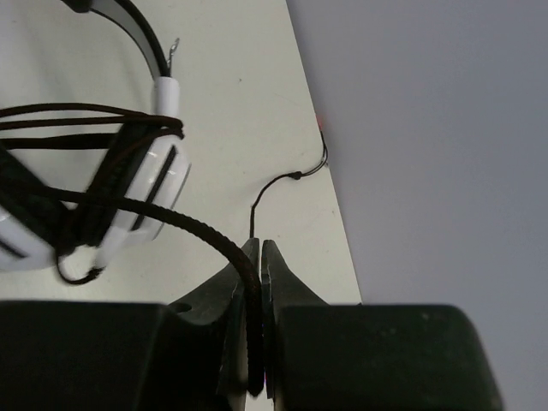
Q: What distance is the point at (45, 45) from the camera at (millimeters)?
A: About 364 mm from the camera.
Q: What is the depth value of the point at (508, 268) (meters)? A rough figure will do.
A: About 0.50 m from the camera.
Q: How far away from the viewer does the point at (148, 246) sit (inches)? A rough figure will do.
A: It's about 17 in away.
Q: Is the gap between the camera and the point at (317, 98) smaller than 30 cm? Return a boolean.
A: false
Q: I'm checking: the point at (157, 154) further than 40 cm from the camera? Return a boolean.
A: false
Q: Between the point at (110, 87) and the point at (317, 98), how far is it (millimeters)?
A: Estimated: 387 mm.
